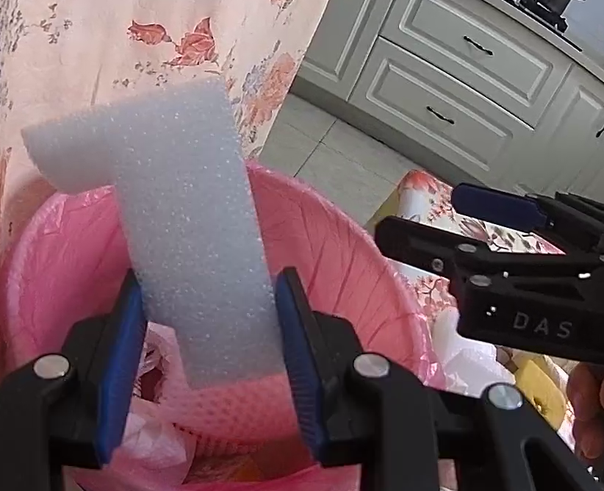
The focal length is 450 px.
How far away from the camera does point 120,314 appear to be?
0.315 feet

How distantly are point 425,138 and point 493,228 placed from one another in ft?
4.473

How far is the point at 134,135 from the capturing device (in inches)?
4.27

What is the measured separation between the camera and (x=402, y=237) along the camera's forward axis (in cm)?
19.1

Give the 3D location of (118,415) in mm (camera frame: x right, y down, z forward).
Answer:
(-33, 34, 78)

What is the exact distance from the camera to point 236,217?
0.382 feet

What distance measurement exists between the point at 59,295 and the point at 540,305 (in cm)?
26.9

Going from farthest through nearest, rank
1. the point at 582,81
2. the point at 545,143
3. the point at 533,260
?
the point at 545,143 > the point at 582,81 > the point at 533,260

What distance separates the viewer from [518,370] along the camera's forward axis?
36.7cm

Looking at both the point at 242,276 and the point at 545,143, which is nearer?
the point at 242,276

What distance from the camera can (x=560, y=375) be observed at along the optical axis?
37.0 centimetres

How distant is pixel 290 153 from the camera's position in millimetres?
1613

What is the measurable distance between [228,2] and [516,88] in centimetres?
159.7

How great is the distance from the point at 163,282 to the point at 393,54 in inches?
69.19

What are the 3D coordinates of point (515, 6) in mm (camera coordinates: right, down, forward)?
(851, -833, 1399)

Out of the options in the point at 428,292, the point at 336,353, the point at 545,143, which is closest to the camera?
the point at 336,353

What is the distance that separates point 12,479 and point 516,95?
186.7cm

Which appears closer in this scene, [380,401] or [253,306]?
[380,401]

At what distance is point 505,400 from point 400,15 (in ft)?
5.753

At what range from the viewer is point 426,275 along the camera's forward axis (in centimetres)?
43.4

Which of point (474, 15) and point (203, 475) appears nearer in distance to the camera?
point (203, 475)

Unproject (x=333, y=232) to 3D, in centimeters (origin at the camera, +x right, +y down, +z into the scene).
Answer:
(2.3, -0.9, 32.7)

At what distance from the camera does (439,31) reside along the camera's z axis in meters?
1.536
